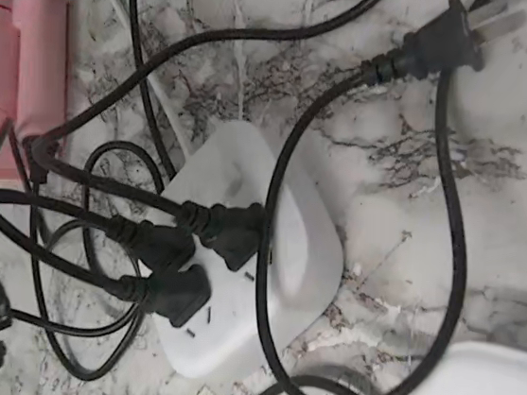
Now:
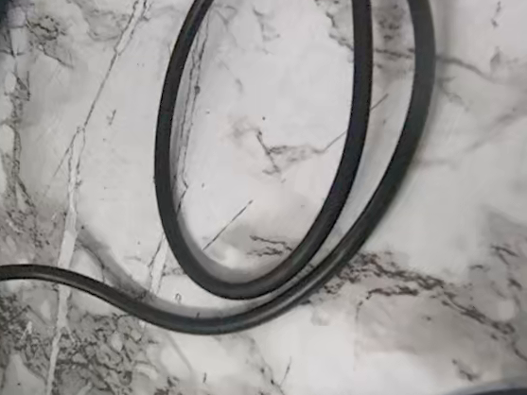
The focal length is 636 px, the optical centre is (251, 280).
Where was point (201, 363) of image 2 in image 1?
[347, 41]
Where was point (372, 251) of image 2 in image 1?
out of view
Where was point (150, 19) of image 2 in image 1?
out of view
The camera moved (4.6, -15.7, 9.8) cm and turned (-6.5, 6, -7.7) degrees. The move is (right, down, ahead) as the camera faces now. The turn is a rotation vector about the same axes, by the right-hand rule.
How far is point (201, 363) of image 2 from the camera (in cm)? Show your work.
In image 1: (347, 41)
Lens distortion: small, but non-square pixels can throw off triangulation
Depth ≈ 19.3 cm
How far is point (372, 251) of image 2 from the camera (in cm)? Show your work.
In image 1: out of view, so can't triangulate
Depth ≈ 16.7 cm
